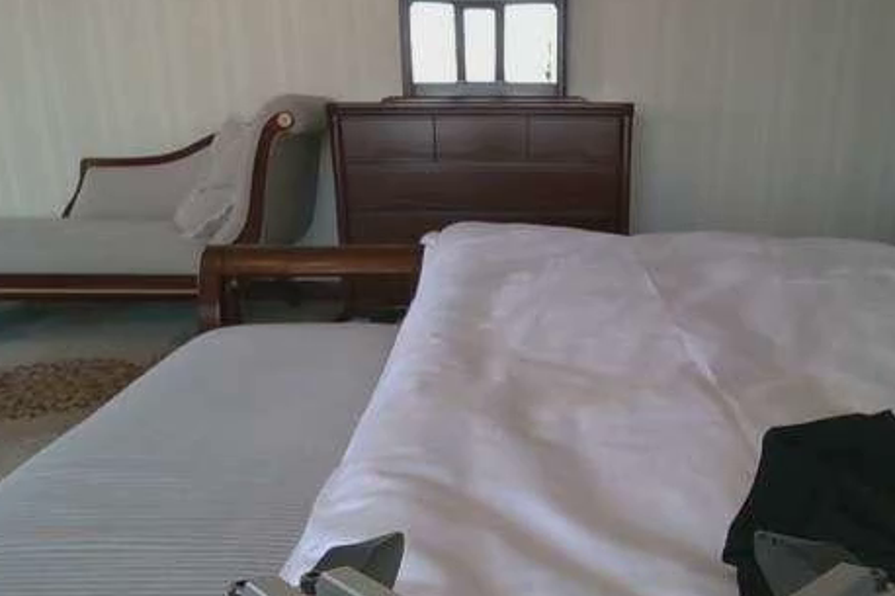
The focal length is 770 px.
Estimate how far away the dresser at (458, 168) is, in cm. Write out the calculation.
True size: about 110.0 cm
Edge pixels: (335, 174), (628, 160)
Apparent size = sqrt((628 - 335)^2 + (174 - 160)^2) = 293 px
Distance from the camera = focal length * true size / apparent size = 770 * 110.0 / 293 = 289.1 cm
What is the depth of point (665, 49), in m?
3.232
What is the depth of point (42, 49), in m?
3.135
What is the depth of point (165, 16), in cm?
311.6
